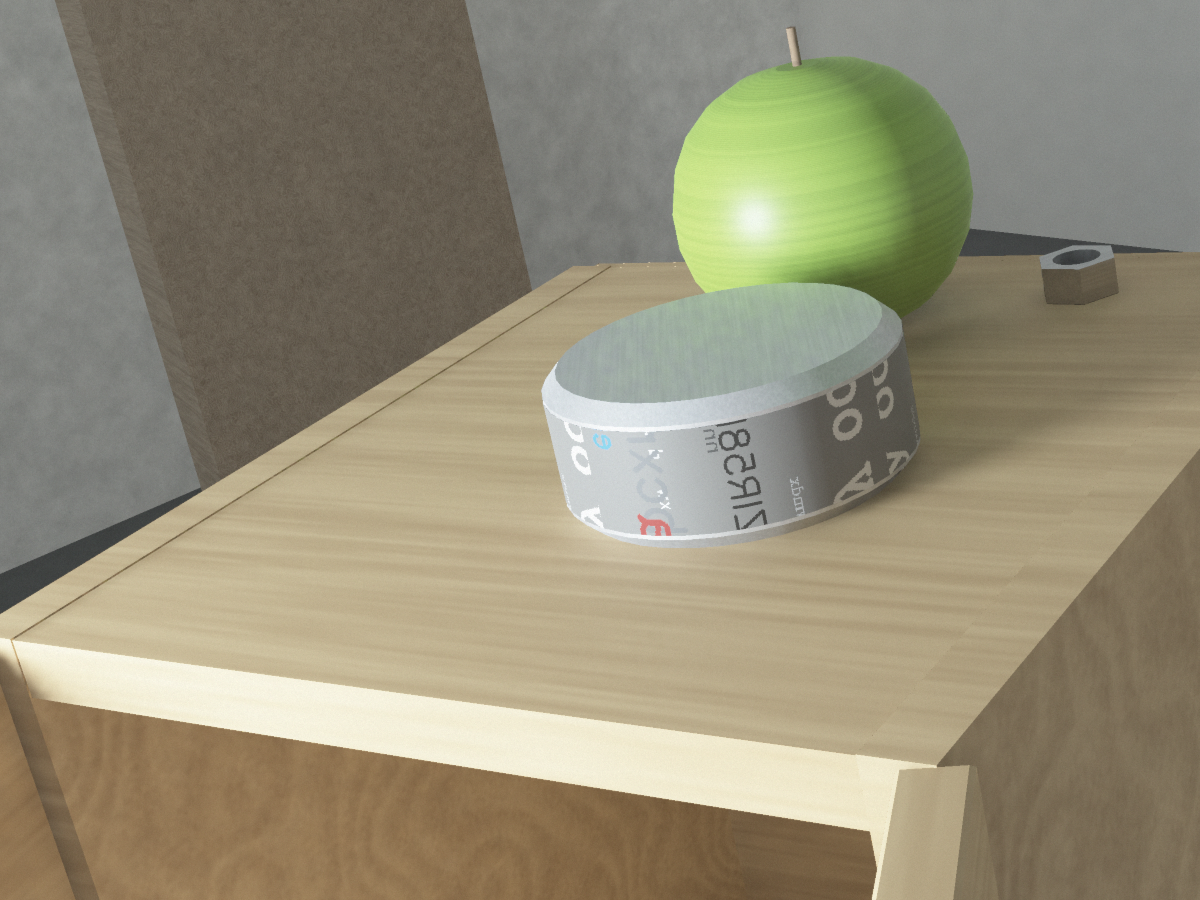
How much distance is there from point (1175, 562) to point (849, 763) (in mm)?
115

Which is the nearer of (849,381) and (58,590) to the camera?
(849,381)

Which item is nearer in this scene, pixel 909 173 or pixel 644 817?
pixel 909 173

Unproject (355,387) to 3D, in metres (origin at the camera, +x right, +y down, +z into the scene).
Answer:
(-0.366, -0.094, 3.131)

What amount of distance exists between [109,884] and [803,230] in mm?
241

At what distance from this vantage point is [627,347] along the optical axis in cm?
49.3

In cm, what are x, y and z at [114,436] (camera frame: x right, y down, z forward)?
(-100.4, -2.8, 432.7)

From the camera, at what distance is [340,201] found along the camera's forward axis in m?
3.05

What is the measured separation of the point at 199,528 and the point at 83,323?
383.2 centimetres

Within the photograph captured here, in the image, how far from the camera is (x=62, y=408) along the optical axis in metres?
4.25

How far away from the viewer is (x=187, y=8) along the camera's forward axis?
9.485ft

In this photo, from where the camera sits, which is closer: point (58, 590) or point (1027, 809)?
point (1027, 809)

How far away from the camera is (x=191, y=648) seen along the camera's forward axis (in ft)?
1.54

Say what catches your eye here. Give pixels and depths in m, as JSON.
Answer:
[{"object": "can", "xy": [733, 414], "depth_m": 0.446}]

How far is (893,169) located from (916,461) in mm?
89

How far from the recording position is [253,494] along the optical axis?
558 mm

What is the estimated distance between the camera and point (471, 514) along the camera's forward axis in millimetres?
511

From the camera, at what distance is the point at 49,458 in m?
4.25
